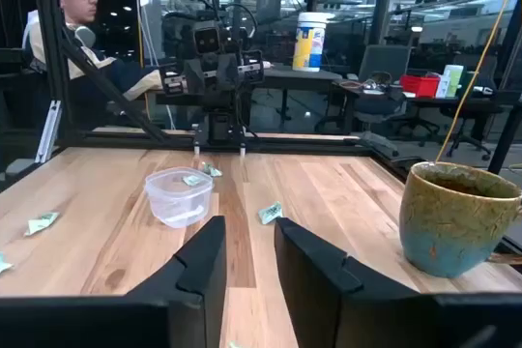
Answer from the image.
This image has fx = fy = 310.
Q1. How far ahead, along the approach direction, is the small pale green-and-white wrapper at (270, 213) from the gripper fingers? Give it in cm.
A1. 32.7

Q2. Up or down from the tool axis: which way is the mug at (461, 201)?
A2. down

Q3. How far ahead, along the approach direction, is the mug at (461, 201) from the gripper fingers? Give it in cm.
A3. 18.4

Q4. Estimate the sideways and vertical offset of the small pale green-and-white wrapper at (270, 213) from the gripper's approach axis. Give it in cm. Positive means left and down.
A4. (-5.6, 16.4)

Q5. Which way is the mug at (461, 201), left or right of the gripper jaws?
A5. right

